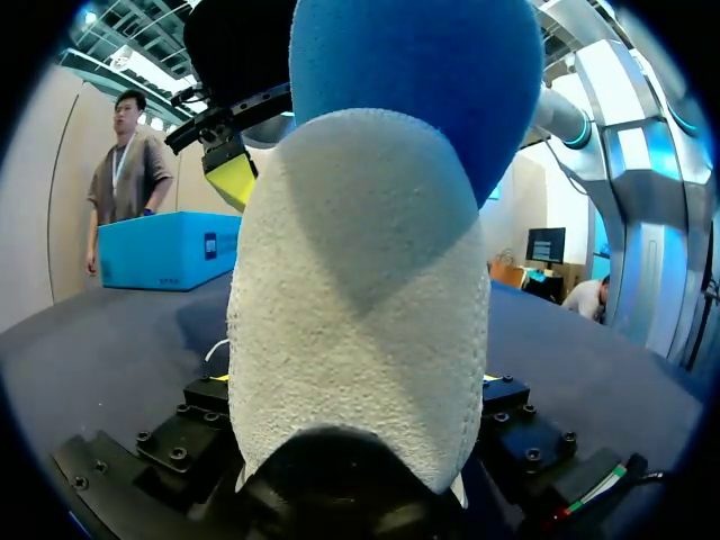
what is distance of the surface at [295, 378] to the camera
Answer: 4.1 cm
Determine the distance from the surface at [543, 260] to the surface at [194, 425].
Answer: 274.0 cm
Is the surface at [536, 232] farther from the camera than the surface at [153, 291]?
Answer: yes
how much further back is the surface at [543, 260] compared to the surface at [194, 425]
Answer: 187.8 cm
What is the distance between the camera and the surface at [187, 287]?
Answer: 34.0 cm
